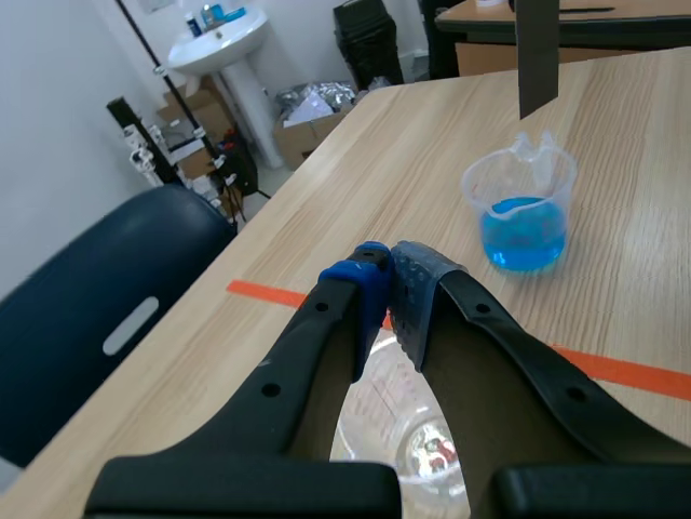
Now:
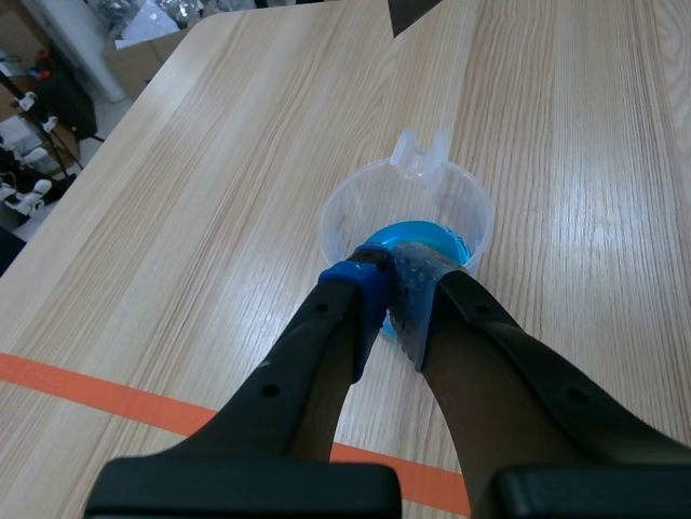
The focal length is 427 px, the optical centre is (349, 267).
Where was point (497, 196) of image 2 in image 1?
[592, 191]
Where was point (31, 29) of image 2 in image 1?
[226, 115]
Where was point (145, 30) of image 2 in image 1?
[306, 114]
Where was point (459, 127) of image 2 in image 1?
[566, 150]
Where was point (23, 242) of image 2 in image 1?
[235, 232]
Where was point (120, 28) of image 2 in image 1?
[288, 113]
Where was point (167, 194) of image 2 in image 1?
[345, 194]
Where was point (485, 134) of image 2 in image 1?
[587, 154]
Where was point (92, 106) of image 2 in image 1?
[256, 172]
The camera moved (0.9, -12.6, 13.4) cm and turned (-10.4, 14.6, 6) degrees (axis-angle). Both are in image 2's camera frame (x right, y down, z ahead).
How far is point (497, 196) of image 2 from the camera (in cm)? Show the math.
In image 1: (592, 191)
Lens distortion: small
With the camera's turn undone = (592, 191) rotated by (10.4, -14.6, -6) degrees = (460, 101)
Disparity in y = 101 - 196 = -95 px
Pixels from centre = 101 - 267 = -166 px
Depth = (focal length * move down - pixels from centre * move ahead) / disparity = (427 * (-12.6) - (-166) * 13.4) / (-95) = (-5380.2 - (-2224.4)) / (-95) = -3155.8 / (-95) = 33.2 cm
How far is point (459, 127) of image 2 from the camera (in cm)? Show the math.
In image 1: (566, 150)
Lens distortion: small
With the camera's turn undone = (566, 150) rotated by (10.4, -14.6, -6) degrees = (436, 59)
Disparity in y = 59 - 127 = -68 px
Pixels from centre = 59 - 267 = -208 px
Depth = (focal length * move down - pixels from centre * move ahead) / disparity = (427 * (-12.6) - (-208) * 13.4) / (-68) = (-5380.2 - (-2787.2)) / (-68) = -2593 / (-68) = 38.1 cm
